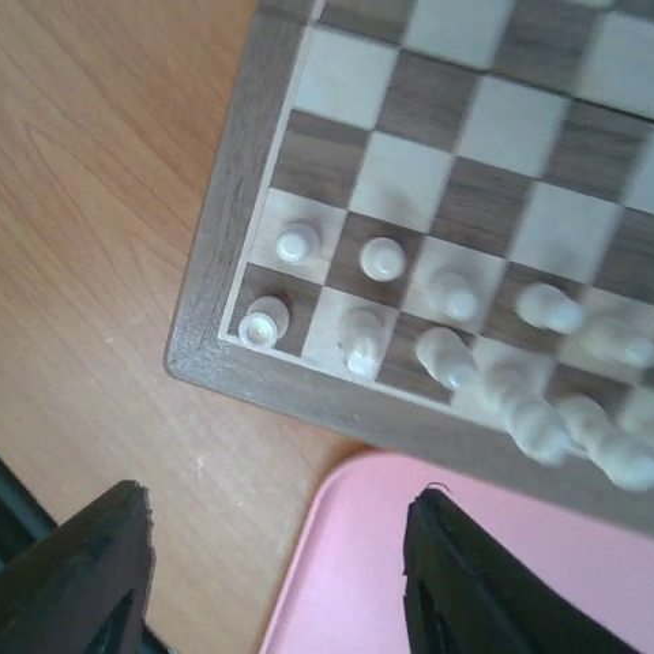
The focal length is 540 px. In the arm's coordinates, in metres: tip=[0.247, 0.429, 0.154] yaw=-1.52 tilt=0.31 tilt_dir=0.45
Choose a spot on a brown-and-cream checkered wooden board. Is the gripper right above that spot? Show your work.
Brown-and-cream checkered wooden board: pixel (226, 232)
Spot straight below the gripper: (321, 363)
Error right in the image ≈ -0.037 m
Error up in the image ≈ 0.051 m
Image right, in the arm's axes = (cos(yaw), sin(yaw)) = (cos(-1.52), sin(-1.52)) = (0.051, -0.999)
Image up, in the arm's axes = (-sin(yaw), cos(yaw)) = (0.999, 0.051)
Move = error right × image right + error up × image up = -0.037 × (0.051, -0.999) + 0.051 × (0.999, 0.051) = (0.049, 0.040) m
Goal = tip + move = (0.247, 0.429) + (0.049, 0.040) = (0.296, 0.469) m
Length of the move = √(0.049² + 0.040²) = 0.063 m
Lined up (within 0.02 m)? 0.063 ≥ 0.02, so no
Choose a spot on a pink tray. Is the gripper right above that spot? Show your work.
Pink tray: pixel (602, 600)
Spot straight below the gripper: (321, 363)
Error right in the image ≈ 0.126 m
Error up in the image ≈ -0.112 m
Image right, in the arm's axes = (cos(yaw), sin(yaw)) = (cos(-1.52), sin(-1.52)) = (0.051, -0.999)
Image up, in the arm's axes = (-sin(yaw), cos(yaw)) = (0.999, 0.051)
Move = error right × image right + error up × image up = 0.126 × (0.051, -0.999) + (-0.112) × (0.999, 0.051) = (-0.105, -0.132) m
Goal = tip + move = (0.247, 0.429) + (-0.105, -0.132) = (0.142, 0.297) m
Length of the move = √((-0.105)² + (-0.132)²) = 0.169 m
Lined up (within 0.02 m)? 0.169 ≥ 0.02, so no
